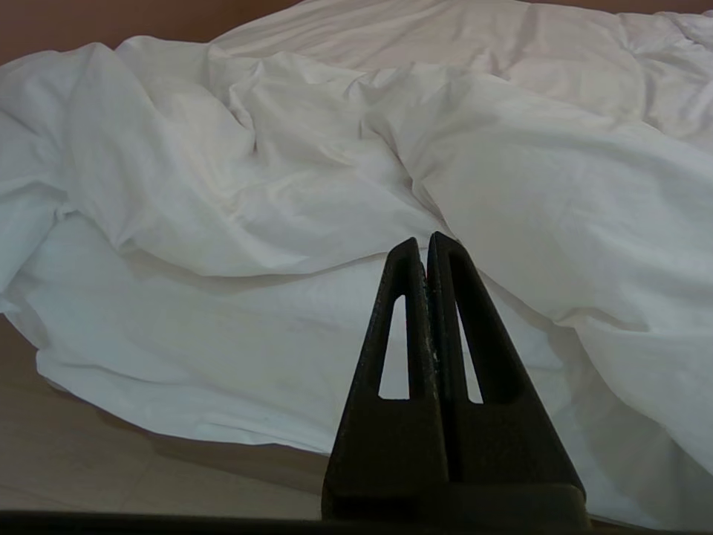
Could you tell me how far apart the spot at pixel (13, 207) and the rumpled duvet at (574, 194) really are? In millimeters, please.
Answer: 633 millimeters
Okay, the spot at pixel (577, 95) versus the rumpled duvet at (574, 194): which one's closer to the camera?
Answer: the rumpled duvet at (574, 194)
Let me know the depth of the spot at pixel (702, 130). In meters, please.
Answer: 0.819 meters
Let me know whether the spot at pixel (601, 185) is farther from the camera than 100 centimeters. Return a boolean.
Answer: false
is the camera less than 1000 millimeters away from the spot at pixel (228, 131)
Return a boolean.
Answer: true
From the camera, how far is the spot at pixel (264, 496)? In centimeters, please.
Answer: 90.9 centimeters
